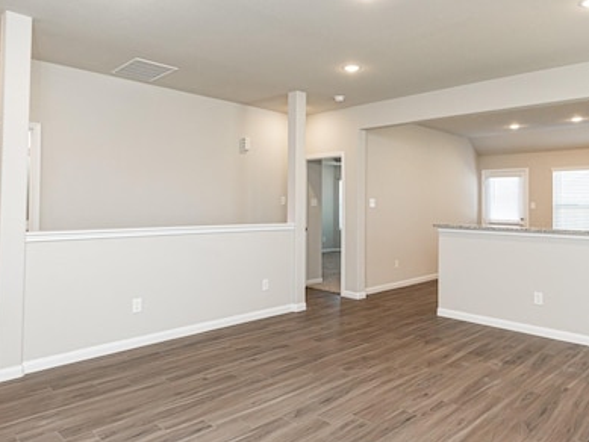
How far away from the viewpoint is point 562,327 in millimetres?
4292

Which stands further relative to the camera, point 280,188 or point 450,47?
point 280,188

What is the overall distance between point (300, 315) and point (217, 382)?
6.74 feet

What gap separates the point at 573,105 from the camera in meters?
5.38

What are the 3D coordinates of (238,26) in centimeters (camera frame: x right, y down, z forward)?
(-43, -151, 342)

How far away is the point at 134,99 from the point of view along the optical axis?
16.5 ft

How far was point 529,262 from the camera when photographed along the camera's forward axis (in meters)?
4.53

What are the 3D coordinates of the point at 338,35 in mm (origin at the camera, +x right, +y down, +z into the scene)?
(358, -1498, 3542)

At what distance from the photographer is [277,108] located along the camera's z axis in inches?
250

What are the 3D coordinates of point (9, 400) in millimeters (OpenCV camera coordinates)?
(-1852, 1165, 3043)

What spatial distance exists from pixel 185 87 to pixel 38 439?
385 cm

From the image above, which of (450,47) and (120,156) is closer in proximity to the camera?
(450,47)

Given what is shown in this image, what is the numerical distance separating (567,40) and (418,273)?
14.6 ft

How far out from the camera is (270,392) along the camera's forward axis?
313 cm

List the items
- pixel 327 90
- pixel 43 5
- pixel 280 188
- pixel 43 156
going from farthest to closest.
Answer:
1. pixel 280 188
2. pixel 327 90
3. pixel 43 156
4. pixel 43 5

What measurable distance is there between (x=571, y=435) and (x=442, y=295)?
272 centimetres

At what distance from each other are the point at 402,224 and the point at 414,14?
4179 mm

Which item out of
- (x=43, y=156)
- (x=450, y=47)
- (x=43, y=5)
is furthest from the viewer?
(x=43, y=156)

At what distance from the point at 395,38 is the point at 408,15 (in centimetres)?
43

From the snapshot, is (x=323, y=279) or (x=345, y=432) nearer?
(x=345, y=432)

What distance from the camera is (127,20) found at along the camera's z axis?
11.0ft

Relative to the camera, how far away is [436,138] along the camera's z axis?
25.1 feet

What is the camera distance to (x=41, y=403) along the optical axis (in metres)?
3.00
